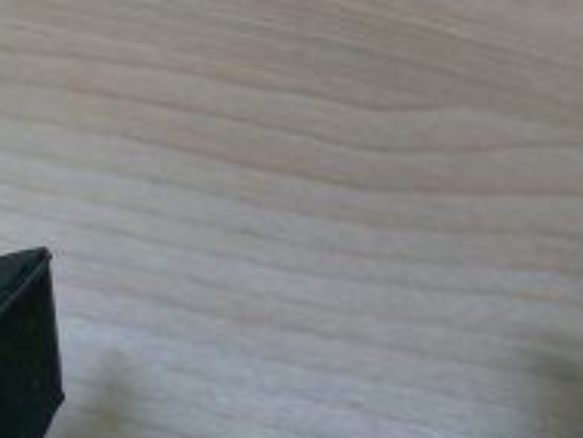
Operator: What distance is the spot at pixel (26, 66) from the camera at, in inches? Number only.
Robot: 5.4
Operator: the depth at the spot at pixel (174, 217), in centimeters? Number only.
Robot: 12.0
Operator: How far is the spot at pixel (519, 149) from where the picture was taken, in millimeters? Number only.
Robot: 127
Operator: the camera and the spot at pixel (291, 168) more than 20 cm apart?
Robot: No.
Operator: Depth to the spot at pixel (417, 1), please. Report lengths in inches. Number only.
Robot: 5.6
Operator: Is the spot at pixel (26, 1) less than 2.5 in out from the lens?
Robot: No.
